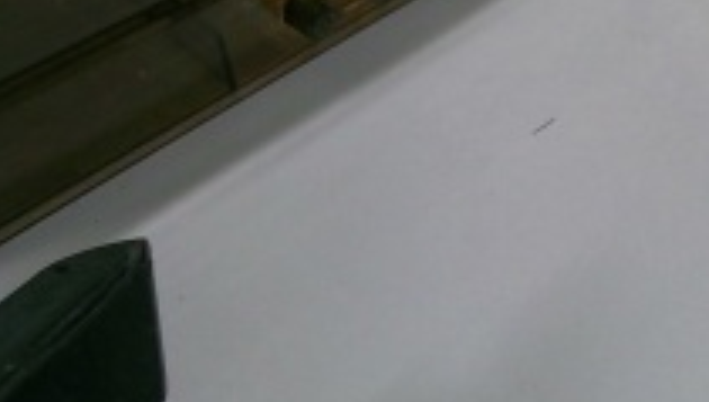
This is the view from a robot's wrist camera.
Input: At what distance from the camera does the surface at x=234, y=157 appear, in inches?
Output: 7.5
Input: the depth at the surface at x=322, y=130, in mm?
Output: 196
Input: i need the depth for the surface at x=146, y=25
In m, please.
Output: 0.170
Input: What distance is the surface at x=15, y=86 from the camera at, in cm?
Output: 15.8
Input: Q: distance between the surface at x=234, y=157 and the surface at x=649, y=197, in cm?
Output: 10.5
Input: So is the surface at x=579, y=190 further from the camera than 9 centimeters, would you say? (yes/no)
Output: yes
